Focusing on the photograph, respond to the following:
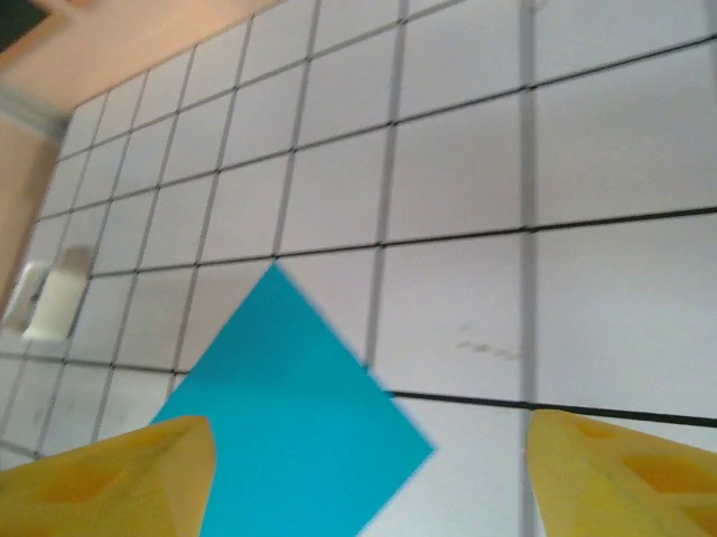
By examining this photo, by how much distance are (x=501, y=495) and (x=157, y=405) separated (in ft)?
0.984

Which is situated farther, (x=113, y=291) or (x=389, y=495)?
(x=113, y=291)

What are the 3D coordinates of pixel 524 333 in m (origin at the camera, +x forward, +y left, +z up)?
(0.243, -0.092, -0.034)

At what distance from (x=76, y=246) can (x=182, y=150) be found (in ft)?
0.678

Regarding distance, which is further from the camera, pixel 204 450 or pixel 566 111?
pixel 566 111

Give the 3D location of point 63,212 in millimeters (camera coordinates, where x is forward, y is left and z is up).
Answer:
(621, 417, 87)

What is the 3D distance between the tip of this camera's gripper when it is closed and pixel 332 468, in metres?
0.210

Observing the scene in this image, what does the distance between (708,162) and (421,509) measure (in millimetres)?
236

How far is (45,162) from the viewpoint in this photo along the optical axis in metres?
0.736

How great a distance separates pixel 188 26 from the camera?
52.7 centimetres

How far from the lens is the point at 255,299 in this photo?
0.362m

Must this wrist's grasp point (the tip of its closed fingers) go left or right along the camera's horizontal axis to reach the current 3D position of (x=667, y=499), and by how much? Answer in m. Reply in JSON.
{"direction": "right", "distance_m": 0.039}

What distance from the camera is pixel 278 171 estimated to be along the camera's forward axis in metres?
0.395

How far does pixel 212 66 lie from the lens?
1.689ft

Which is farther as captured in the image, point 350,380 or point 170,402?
point 170,402

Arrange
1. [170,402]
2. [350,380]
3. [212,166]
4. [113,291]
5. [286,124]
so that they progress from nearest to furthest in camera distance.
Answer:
[350,380]
[170,402]
[286,124]
[212,166]
[113,291]

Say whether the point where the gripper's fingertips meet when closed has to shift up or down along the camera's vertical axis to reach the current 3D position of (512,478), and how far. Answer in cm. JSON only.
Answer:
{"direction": "down", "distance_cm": 7.1}

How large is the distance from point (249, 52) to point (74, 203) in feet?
1.103

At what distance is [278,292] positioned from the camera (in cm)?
35.2

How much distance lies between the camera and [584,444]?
7.2 centimetres

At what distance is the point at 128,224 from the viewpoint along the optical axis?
511mm

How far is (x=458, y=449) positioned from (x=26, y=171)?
0.802 meters

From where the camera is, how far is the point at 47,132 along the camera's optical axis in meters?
0.729

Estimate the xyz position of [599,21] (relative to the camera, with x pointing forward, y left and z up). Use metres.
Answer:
(0.274, -0.151, 0.157)

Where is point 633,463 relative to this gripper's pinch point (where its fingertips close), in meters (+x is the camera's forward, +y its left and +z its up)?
(-0.025, -0.041, 0.005)

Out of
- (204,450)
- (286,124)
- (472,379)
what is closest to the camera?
(204,450)

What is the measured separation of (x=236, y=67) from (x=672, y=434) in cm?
49.9
